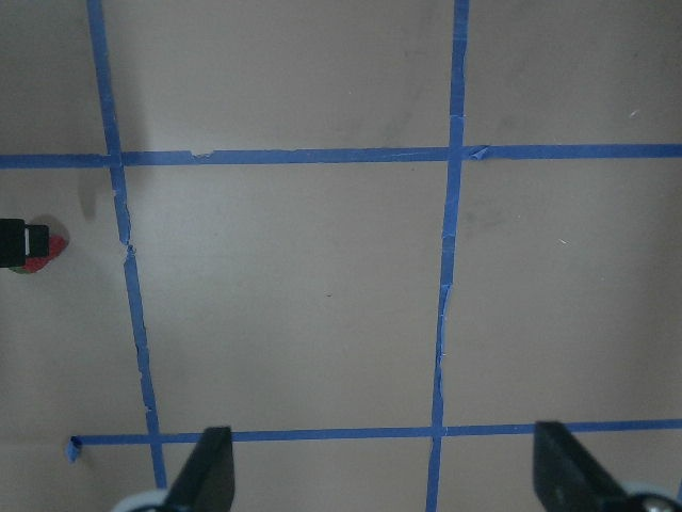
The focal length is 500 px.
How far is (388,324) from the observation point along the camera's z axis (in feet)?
1.306

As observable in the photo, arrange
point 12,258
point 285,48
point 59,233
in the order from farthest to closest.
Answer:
point 59,233 → point 285,48 → point 12,258

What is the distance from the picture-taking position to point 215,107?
0.343 meters

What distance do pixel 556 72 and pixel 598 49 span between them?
0.101 ft

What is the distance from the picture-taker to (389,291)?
0.389 meters

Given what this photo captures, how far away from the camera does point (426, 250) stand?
1.245 ft

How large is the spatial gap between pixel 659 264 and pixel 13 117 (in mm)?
491

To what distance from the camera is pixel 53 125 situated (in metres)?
0.343

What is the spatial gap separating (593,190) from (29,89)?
0.407 metres

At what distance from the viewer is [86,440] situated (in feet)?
1.388

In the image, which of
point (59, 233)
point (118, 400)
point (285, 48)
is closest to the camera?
point (285, 48)

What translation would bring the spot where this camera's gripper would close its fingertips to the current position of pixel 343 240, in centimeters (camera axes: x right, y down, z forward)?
(-1.1, -7.1, 21.5)

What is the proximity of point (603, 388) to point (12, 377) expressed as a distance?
494 mm

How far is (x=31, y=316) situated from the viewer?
38.6 centimetres

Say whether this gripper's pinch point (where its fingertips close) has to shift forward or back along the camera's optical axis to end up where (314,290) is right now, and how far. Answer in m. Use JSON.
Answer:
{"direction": "forward", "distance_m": 0.227}

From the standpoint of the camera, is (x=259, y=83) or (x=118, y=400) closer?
(x=259, y=83)

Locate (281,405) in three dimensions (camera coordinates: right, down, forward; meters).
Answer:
(-0.051, 0.125, 0.418)

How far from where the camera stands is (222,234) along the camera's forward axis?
37.1 cm

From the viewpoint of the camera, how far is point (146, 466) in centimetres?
43.3

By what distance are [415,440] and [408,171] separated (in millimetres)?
234

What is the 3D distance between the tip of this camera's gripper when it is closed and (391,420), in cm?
28.0

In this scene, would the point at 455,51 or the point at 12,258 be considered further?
the point at 455,51

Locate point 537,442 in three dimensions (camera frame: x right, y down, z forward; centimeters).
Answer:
(5.6, 5.3, 14.2)

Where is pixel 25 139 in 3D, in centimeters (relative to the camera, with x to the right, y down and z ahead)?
(-22.3, -8.3, 34.5)

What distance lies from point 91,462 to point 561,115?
0.474 meters

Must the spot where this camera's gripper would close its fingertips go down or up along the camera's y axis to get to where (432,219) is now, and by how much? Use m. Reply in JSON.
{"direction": "up", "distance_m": 0.087}

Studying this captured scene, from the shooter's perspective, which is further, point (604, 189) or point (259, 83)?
point (604, 189)
